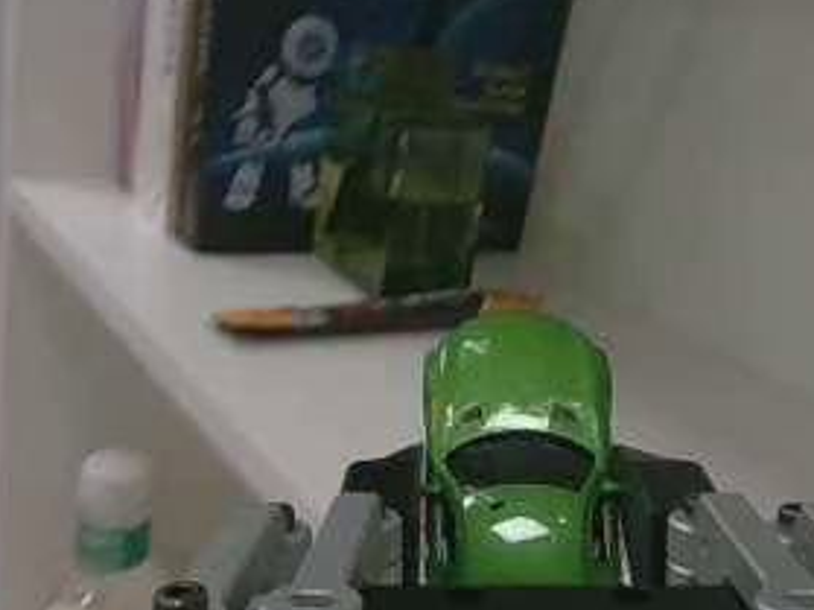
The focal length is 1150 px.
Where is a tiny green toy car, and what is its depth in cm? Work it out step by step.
Location: (520, 494)
Endpoints: (424, 449), (614, 449)
Apparent size = 614 - 424 = 190 px
True size ≈ 3.5 cm
Distance from the camera = focal length × true size / apparent size = 1150 × 3.5 / 190 = 21.2 cm
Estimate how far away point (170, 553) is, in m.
0.78
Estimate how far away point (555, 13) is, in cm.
60.7
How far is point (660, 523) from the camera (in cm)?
18.3
